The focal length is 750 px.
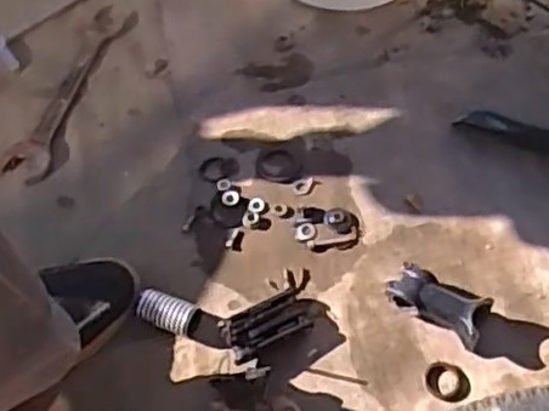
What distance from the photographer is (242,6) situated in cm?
97.1

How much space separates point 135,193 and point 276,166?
0.162 meters

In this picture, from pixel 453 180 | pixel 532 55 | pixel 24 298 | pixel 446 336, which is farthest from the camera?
pixel 532 55

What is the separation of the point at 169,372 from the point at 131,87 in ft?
1.210

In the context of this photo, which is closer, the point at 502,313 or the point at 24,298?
the point at 24,298

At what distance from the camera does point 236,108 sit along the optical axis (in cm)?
90.7

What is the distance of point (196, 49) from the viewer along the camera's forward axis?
0.944m

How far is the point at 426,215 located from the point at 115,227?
0.340 m

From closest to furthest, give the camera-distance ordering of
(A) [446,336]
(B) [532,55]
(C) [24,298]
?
(C) [24,298], (A) [446,336], (B) [532,55]

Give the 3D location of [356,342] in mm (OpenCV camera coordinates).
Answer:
(82, 135, 761)

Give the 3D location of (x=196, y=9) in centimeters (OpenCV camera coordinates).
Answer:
(-10.3, -25.8, 97.7)

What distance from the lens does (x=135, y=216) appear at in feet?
2.770

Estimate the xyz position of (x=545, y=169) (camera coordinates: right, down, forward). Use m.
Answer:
(0.296, -0.040, 0.808)

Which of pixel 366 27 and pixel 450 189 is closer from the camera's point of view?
pixel 450 189

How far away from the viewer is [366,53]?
3.039 feet

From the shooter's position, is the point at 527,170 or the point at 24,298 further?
the point at 527,170

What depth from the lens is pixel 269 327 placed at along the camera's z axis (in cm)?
74.7

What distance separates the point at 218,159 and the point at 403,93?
0.238 metres

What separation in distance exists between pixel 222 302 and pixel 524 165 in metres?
0.358

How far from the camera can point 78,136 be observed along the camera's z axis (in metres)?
0.897

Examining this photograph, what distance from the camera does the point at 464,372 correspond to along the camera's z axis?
740mm

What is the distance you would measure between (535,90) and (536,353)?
0.325 m

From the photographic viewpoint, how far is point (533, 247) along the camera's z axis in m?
0.801
